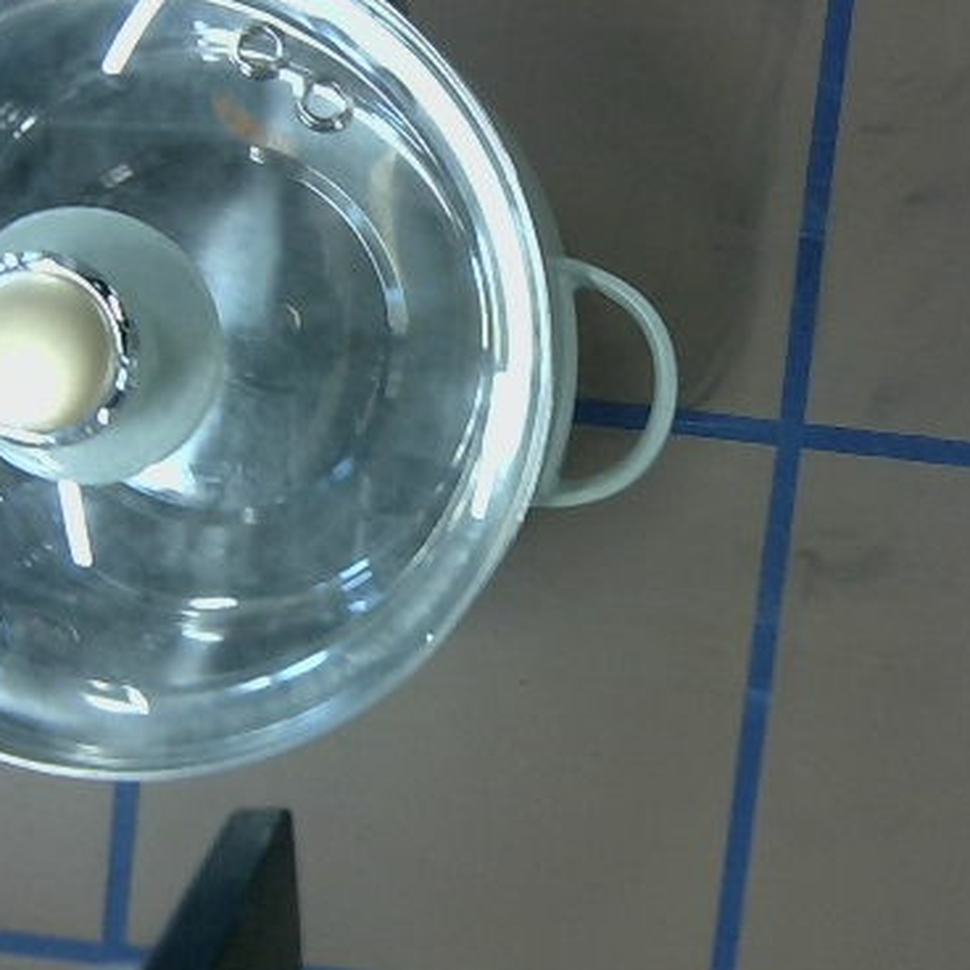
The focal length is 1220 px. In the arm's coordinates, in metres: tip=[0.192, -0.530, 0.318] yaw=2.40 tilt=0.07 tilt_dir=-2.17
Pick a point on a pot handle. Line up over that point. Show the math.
Pot handle: pixel (599, 283)
Going straight down, the gripper lands at: (610, 509)
Offset right in the picture ≈ -0.005 m
Offset up in the picture ≈ 0.082 m
Picture right, in the arm's axes = (cos(yaw), sin(yaw)) = (cos(2.40), sin(2.40)) = (-0.737, 0.675)
Picture up, in the arm's axes = (-sin(yaw), cos(yaw)) = (-0.675, -0.737)
Move = offset right * picture right + offset up * picture up = -0.005 * (-0.737, 0.675) + 0.082 * (-0.675, -0.737) = (-0.052, -0.064) m
Target = tip + move = (0.192, -0.530) + (-0.052, -0.064) = (0.140, -0.594) m
Length of the move = sqrt((-0.052)^2 + (-0.064)^2) = 0.082 m
Already lined up (within 0.02 m)? 0.082 >= 0.02, so no
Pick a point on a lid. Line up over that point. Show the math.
Lid: pixel (135, 309)
Going straight down, the gripper lands at: (610, 509)
Offset right in the picture ≈ -0.114 m
Offset up in the picture ≈ 0.073 m
Picture right, in the arm's axes = (cos(yaw), sin(yaw)) = (cos(2.40), sin(2.40)) = (-0.737, 0.675)
Picture up, in the arm's axes = (-sin(yaw), cos(yaw)) = (-0.675, -0.737)
Move = offset right * picture right + offset up * picture up = -0.114 * (-0.737, 0.675) + 0.073 * (-0.675, -0.737) = (0.035, -0.131) m
Target = tip + move = (0.192, -0.530) + (0.035, -0.131) = (0.227, -0.661) m
Length of the move = sqrt(0.035^2 + (-0.131)^2) = 0.136 m
Already lined up (within 0.02 m)? 0.136 >= 0.02, so no
